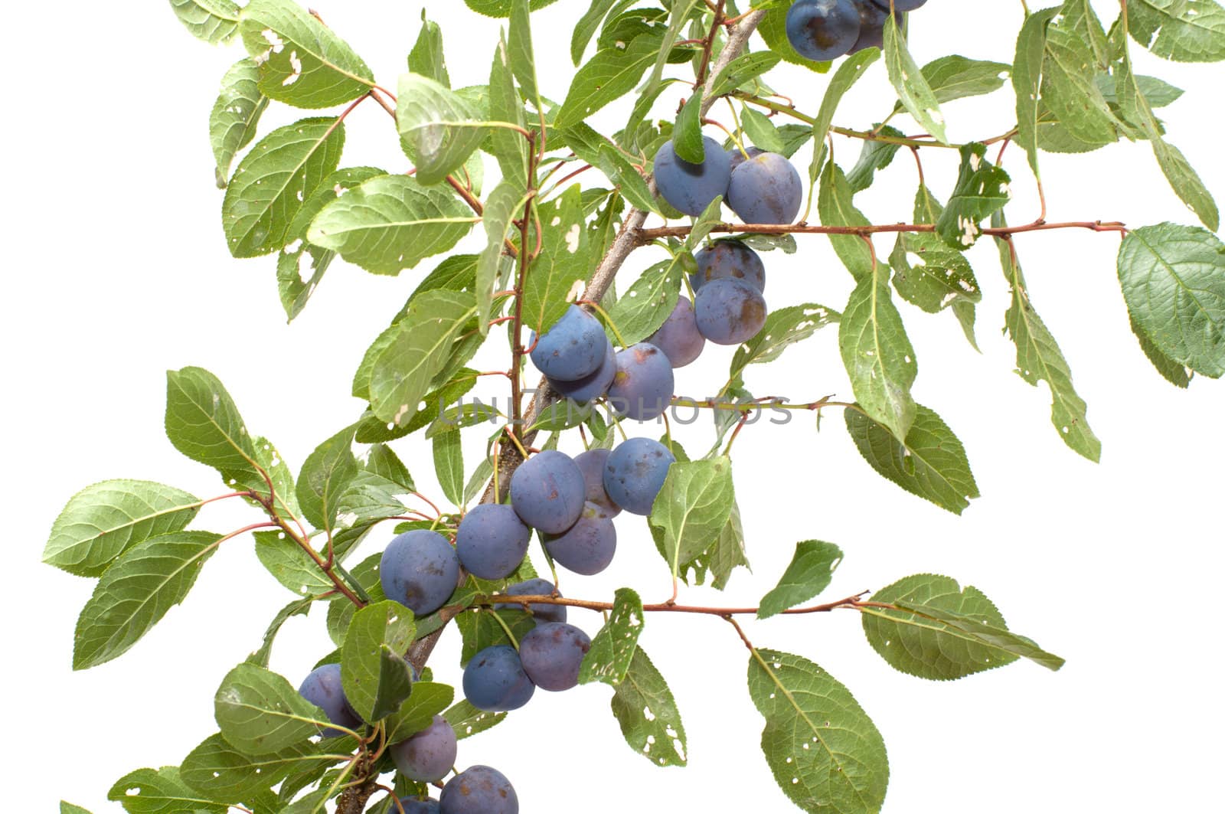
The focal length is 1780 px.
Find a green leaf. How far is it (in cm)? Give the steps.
Pixel: (1045, 358)
Opposite edges: (991, 220), (1089, 459)
Size in the image = sqrt((1089 - 991)^2 + (459 - 220)^2) = 258 px
Real size ≈ 8.7 cm
Depth = focal length * real size / size in the image = 1780 * 8.7 / 258 = 60.0 cm
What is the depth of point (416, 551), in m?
0.586
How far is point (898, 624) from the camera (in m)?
0.595
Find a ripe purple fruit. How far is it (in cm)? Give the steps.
Pixel: (419, 570)
Opposite edges: (416, 530), (423, 616)
Size in the image = sqrt((423 - 416)^2 + (616 - 530)^2) = 86 px
Real size ≈ 2.8 cm
Depth = focal length * real size / size in the image = 1780 * 2.8 / 86 = 58.0 cm
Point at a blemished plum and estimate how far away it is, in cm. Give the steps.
Pixel: (548, 491)
Opposite edges: (544, 451), (553, 534)
Size in the image = sqrt((553 - 544)^2 + (534 - 451)^2) = 83 px
Real size ≈ 2.7 cm
Depth = focal length * real size / size in the image = 1780 * 2.7 / 83 = 57.9 cm
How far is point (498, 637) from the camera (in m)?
0.631
